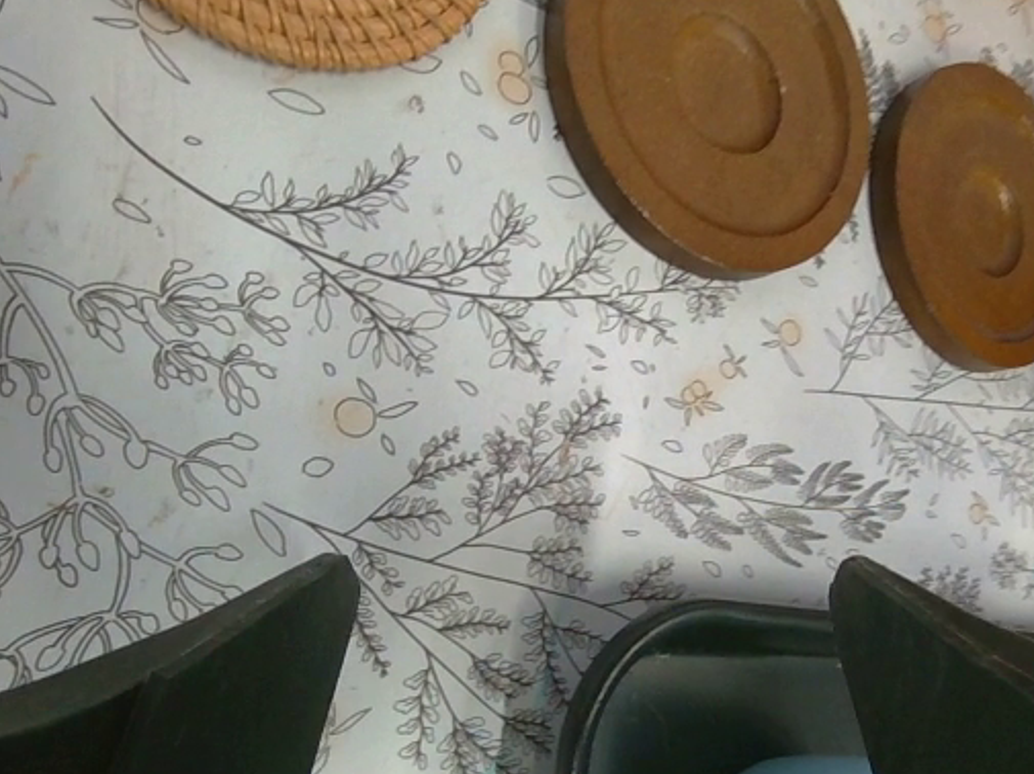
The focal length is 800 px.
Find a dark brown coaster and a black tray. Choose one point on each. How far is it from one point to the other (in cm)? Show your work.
Dark brown coaster: pixel (971, 187), depth ≈ 28.2 cm
Black tray: pixel (713, 689), depth ≈ 22.4 cm
Gap in the image plane ≈ 19.1 cm
Depth gap = 28.2 − 22.4 = 5.8 cm
Straight-line distance = √(gap in the image plane² + depth gap²) = √(19.1² + 5.8²) = 20.0 cm
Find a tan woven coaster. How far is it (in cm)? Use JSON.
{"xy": [293, 19], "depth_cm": 16.6}
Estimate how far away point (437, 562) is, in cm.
18.5
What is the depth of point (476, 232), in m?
0.193
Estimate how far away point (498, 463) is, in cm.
19.4
